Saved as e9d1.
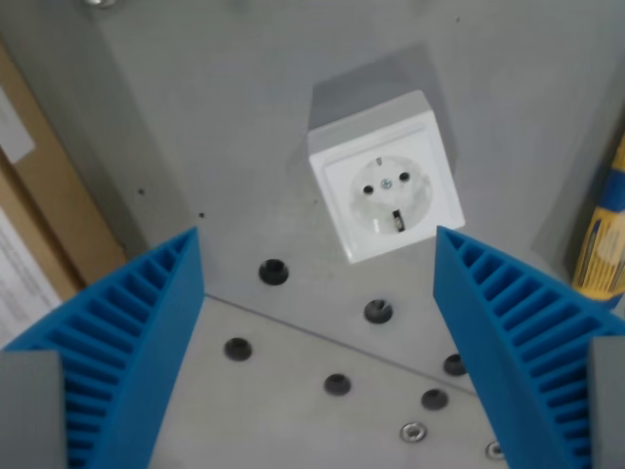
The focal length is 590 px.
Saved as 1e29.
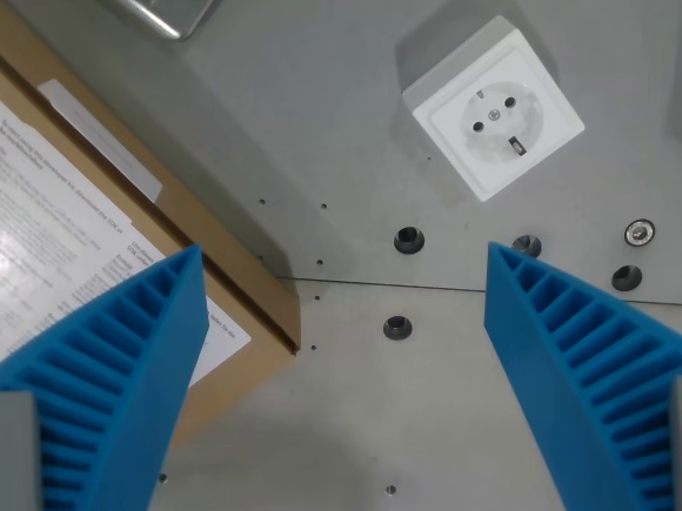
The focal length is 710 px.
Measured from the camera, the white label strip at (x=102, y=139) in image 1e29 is 0.353m away.
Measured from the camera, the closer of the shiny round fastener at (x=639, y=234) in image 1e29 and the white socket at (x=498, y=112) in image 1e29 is the white socket.
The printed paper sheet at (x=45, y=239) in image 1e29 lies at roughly 0.358m from the camera.
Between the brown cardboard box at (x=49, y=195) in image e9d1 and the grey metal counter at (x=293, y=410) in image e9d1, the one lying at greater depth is the grey metal counter.
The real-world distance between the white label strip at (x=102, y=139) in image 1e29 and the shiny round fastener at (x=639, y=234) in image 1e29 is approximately 0.305m.
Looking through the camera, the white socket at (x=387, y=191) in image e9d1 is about 0.302m away.
